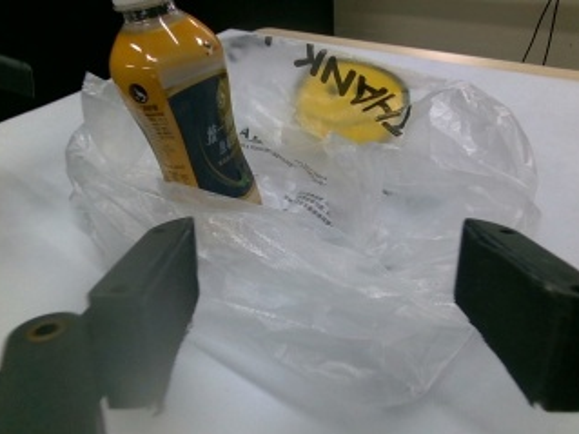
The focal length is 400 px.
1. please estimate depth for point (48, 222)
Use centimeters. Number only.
32.0
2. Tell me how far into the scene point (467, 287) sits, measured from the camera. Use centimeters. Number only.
8.8
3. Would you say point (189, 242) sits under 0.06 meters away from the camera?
no
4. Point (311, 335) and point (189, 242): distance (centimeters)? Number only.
12.0
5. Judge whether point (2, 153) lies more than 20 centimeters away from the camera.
yes
